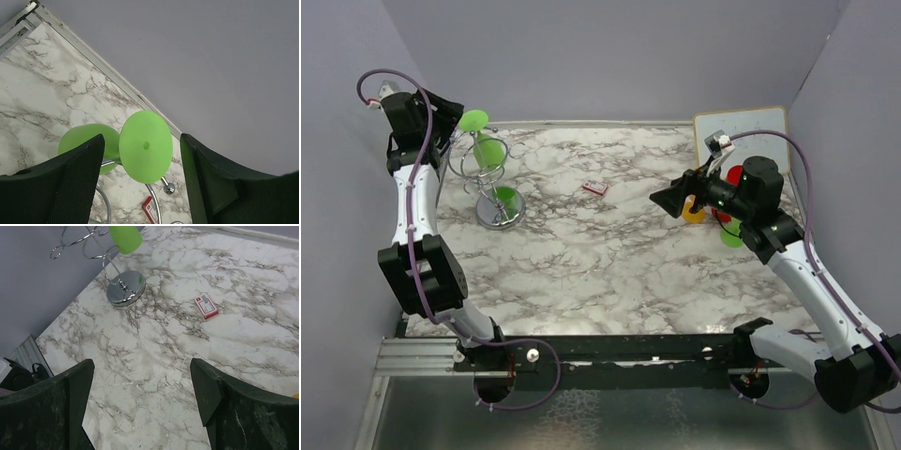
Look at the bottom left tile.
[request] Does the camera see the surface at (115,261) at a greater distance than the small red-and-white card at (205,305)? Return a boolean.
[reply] true
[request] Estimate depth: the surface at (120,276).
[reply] 64.7 centimetres
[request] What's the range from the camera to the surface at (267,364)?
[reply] 37.1 centimetres
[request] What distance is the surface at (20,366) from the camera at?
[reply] 48.5 centimetres
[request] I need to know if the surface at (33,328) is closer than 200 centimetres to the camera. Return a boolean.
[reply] true
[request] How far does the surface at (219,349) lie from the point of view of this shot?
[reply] 42.4 centimetres
